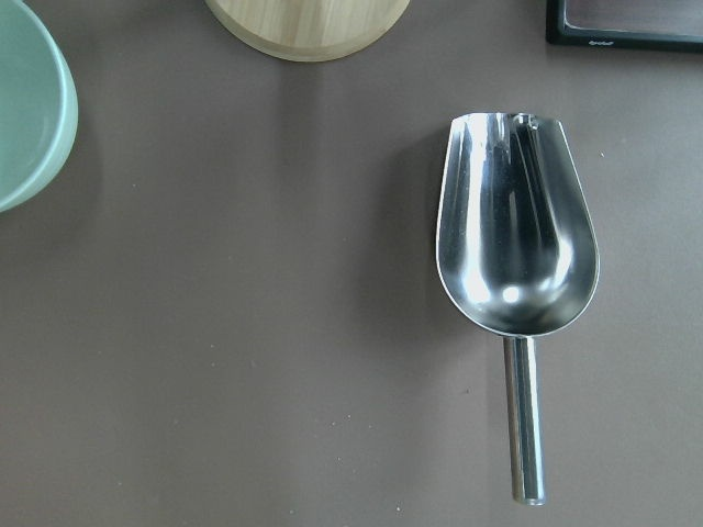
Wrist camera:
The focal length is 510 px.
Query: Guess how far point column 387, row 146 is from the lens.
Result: Depth: 0.335 meters.
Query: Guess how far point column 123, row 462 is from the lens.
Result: Depth: 0.327 meters.
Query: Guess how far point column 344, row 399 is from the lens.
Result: Depth: 0.334 meters.
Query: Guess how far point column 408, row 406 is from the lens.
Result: Depth: 0.336 meters.
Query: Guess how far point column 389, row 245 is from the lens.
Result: Depth: 0.335 meters.
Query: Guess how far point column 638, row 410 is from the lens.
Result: Depth: 0.343 meters.
